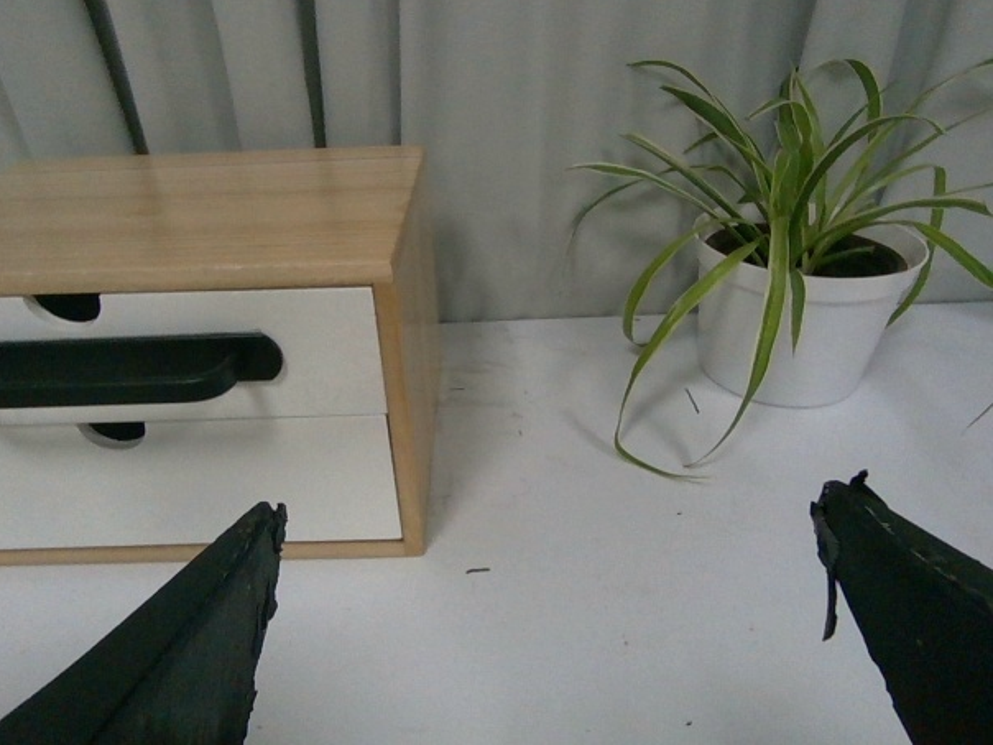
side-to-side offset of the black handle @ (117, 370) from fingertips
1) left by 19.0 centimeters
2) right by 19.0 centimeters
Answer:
1) left by 19.0 centimeters
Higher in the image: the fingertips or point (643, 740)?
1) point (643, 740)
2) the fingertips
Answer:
2) the fingertips
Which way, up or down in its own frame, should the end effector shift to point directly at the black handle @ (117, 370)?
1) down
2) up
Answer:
1) down
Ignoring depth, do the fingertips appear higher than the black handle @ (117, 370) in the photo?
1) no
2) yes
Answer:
1) no
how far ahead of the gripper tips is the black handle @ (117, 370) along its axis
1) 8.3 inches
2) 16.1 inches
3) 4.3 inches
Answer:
1) 8.3 inches
